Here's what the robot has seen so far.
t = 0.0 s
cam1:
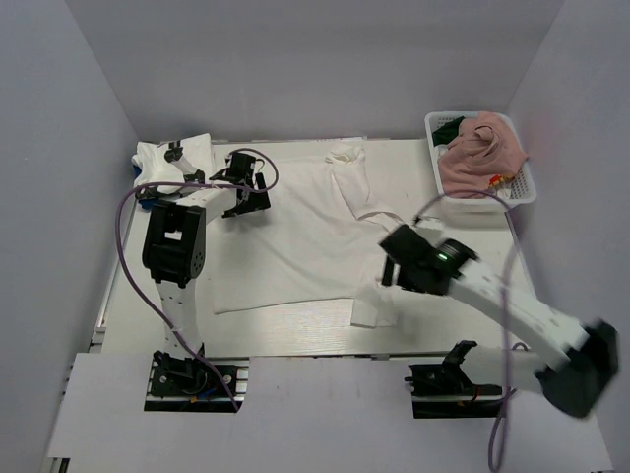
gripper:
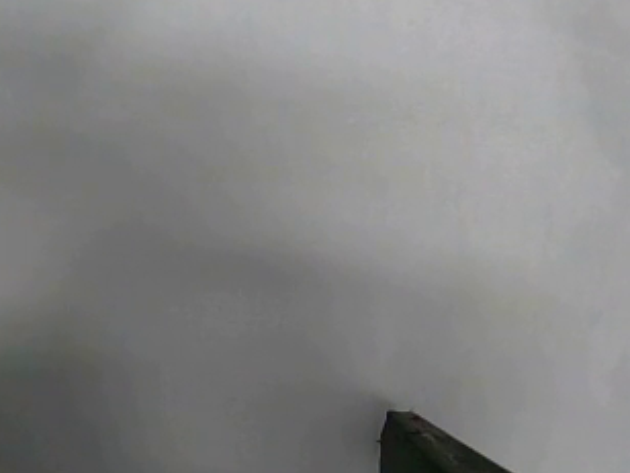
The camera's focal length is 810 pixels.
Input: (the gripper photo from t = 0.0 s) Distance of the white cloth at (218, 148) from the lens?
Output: 0.141 metres.
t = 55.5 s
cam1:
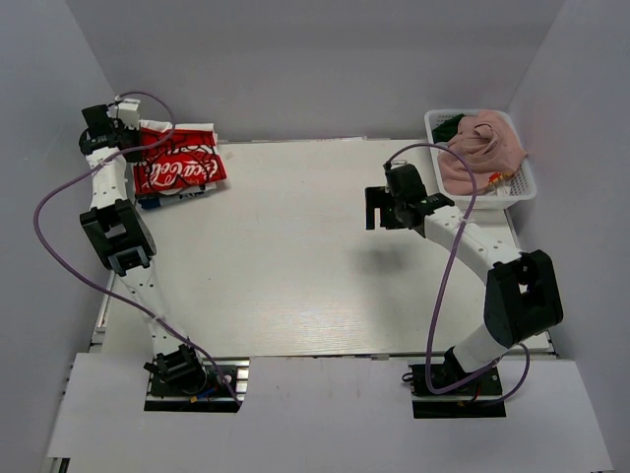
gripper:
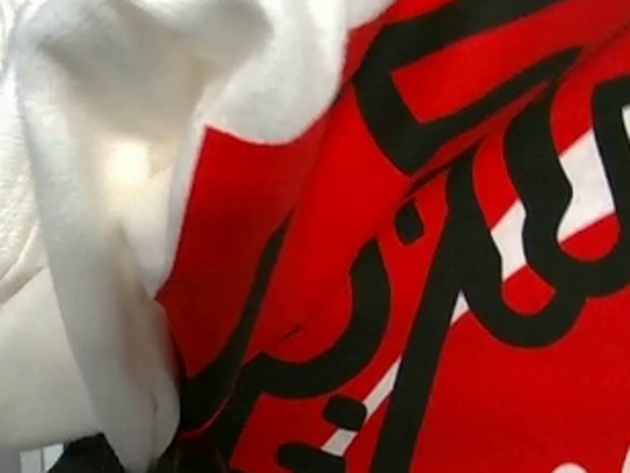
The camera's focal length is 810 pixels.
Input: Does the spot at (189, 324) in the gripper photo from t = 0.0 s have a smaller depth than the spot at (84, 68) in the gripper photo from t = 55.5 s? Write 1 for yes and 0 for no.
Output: 0
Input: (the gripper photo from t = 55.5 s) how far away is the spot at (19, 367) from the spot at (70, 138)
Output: 0.034 metres.
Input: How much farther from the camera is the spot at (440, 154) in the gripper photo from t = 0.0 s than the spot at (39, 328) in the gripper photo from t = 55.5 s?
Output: 0.037 metres.
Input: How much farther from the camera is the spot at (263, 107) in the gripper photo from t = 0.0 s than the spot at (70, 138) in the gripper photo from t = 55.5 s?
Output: 0.035 metres.
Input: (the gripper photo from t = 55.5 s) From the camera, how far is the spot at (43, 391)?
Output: 0.113 metres.
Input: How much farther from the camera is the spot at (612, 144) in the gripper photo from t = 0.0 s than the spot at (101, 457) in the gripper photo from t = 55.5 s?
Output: 0.047 metres.
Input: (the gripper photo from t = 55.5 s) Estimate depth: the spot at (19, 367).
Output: 0.111 metres.
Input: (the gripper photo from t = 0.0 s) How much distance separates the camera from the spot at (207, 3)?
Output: 0.137 metres.
